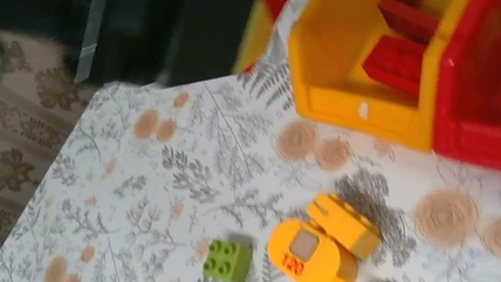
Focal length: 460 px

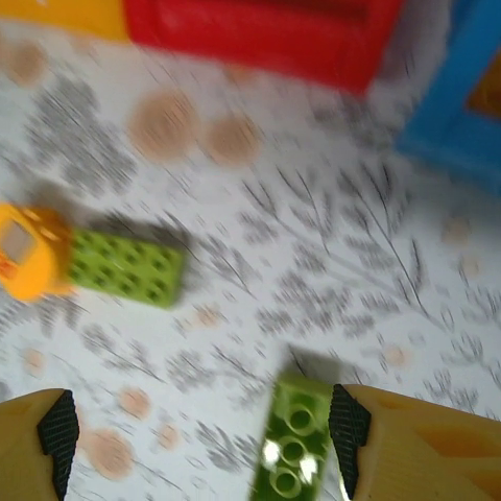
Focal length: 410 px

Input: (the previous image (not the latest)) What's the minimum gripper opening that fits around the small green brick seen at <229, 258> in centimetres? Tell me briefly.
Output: The width across the small green brick seen at <229, 258> works out to 3.7 centimetres.
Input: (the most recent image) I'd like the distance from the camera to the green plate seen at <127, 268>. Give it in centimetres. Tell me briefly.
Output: The camera is separated from the green plate seen at <127, 268> by 21.9 centimetres.
